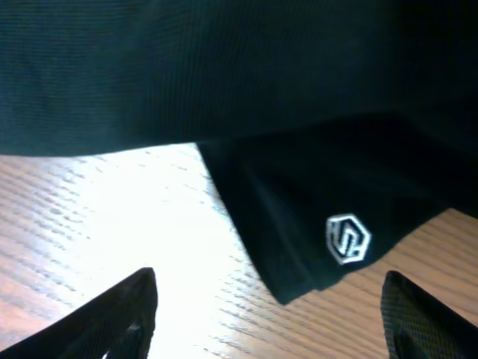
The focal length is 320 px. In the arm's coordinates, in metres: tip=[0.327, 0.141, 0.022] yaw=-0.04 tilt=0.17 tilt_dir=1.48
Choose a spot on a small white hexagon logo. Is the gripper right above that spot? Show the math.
Small white hexagon logo: at (348, 238)
Where the gripper would land: (269, 263)
Error right in the picture ≈ 0.027 m
Error up in the picture ≈ 0.011 m
Picture right, in the arm's axes = (cos(yaw), sin(yaw)) = (cos(-0.04), sin(-0.04)) = (0.999, -0.040)
Picture up, in the arm's axes = (-sin(yaw), cos(yaw)) = (0.040, 0.999)
Move = error right × picture right + error up × picture up = 0.027 × (0.999, -0.040) + 0.011 × (0.040, 0.999) = (0.027, 0.010) m
New position = tip + move = (0.327, 0.141) + (0.027, 0.010) = (0.354, 0.151) m
Distance to move = √(0.027² + 0.010²) = 0.029 m
Lined up (within 0.02 m)? 0.029 ≥ 0.02, so no
